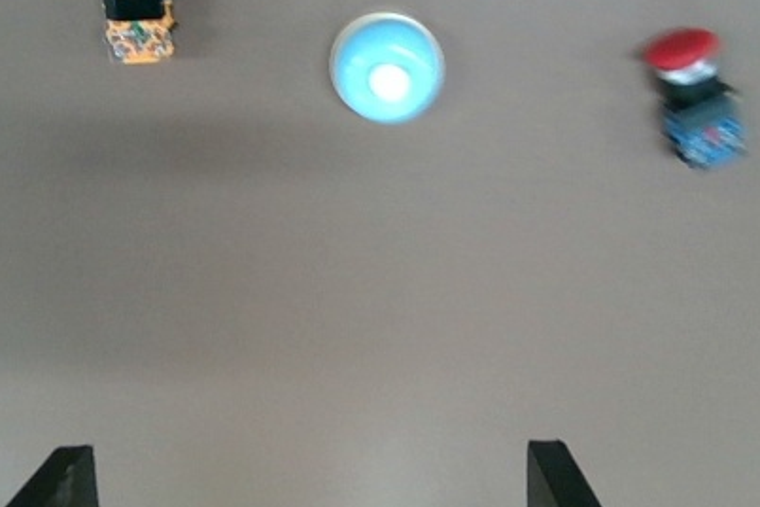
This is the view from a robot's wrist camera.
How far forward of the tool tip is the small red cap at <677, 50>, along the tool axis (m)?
approx. 0.262 m
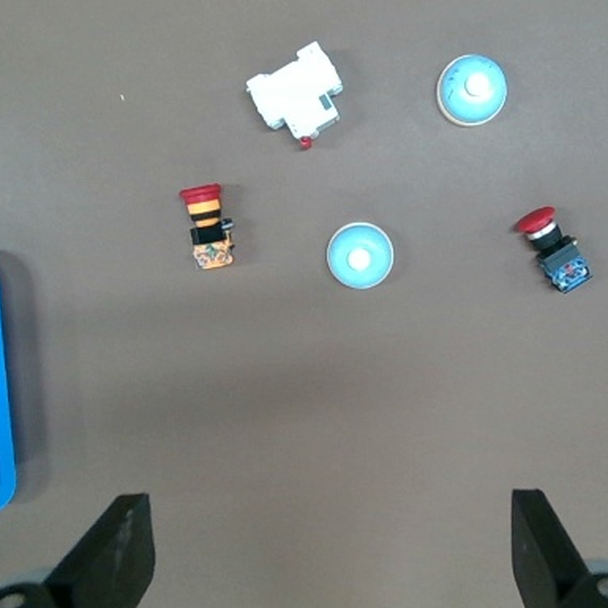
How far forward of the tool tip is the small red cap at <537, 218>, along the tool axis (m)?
approx. 0.409 m
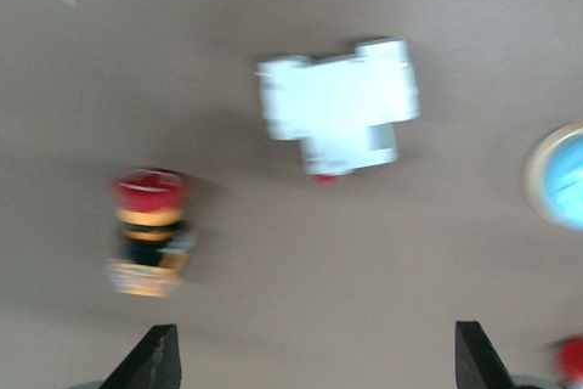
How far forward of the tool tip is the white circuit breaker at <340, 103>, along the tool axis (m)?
approx. 0.103 m
